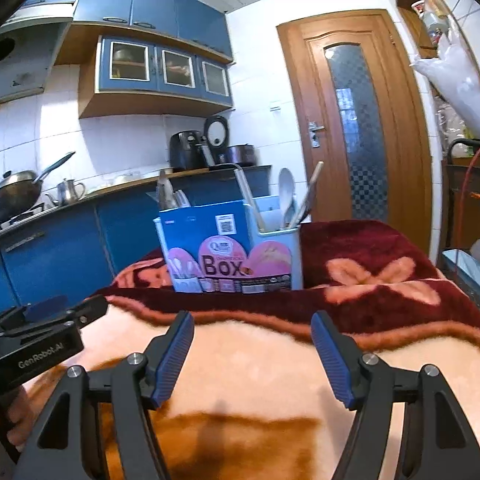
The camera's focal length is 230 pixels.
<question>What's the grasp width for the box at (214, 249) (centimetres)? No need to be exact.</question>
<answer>Approx. 11 centimetres</answer>
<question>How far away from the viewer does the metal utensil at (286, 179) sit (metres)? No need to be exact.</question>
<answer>Approx. 0.28 metres</answer>
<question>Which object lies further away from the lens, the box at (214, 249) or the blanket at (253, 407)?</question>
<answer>The box</answer>
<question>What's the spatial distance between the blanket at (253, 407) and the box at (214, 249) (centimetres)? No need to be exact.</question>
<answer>Approx. 18 centimetres</answer>
